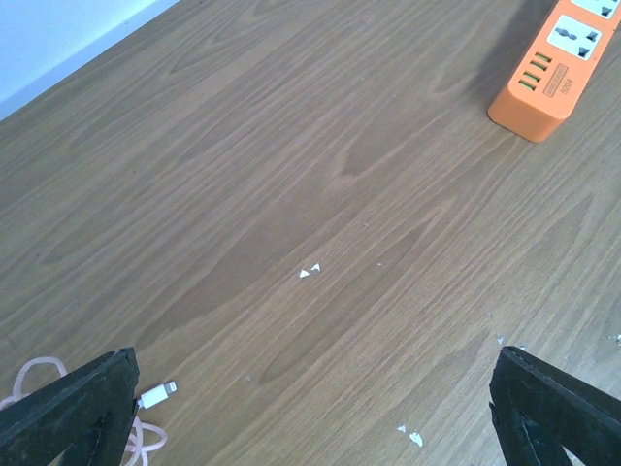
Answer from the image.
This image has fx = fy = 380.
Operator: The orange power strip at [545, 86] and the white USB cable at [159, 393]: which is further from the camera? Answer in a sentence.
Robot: The orange power strip is the farther one.
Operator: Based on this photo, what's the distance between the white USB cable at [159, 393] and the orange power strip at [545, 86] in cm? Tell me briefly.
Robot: About 33.9 cm apart.
